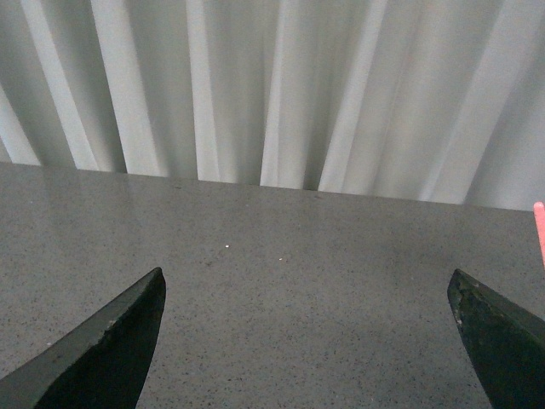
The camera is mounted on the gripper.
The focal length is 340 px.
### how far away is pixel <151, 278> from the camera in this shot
I'd estimate 9.1 centimeters.

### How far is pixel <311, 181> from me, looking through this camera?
About 70.5 centimeters from the camera.

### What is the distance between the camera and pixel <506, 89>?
That's 52.4 centimeters.

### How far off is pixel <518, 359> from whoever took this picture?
Roughly 7.5 centimeters.

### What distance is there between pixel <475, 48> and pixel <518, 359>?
~56.8 centimeters

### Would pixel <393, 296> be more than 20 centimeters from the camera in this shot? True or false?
true

